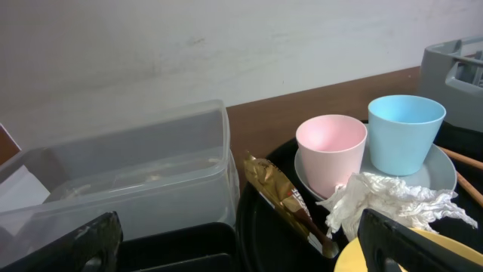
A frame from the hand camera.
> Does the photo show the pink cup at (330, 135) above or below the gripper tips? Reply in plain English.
The pink cup at (330, 135) appears above the gripper tips in the photo.
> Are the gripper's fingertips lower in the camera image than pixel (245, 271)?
No.
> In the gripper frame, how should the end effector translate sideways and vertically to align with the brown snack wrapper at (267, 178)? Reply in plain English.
To line the gripper up with the brown snack wrapper at (267, 178) in its own frame, it should move 1.3 inches right and 4.4 inches down.
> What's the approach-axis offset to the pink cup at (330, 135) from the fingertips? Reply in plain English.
Only counting the approach direction, the pink cup at (330, 135) is forward of the fingertip plane by 8.0 inches.
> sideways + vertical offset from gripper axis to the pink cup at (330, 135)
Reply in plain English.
To center the pink cup at (330, 135) on the tool axis, the gripper moves 4.4 inches right and 2.4 inches down.
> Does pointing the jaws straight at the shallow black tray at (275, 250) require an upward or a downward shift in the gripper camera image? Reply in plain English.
To point straight at the shallow black tray at (275, 250), the robot's hand shifts in its camera picture down.
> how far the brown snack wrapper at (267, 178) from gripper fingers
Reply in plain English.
The separation between the fingertips and the brown snack wrapper at (267, 178) measures 8.6 inches.
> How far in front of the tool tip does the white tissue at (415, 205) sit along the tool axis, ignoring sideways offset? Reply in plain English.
Projected onto the approach axis, the distance from the fingertips to the white tissue at (415, 205) comes to 3.9 inches.
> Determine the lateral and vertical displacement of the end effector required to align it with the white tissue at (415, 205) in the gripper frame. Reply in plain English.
The in-plane displacement from the gripper axis to the white tissue at (415, 205) amounts to 6.2 inches right and 3.1 inches down.
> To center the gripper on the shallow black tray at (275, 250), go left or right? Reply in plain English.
Measured against the claw, the shallow black tray at (275, 250) lies right.
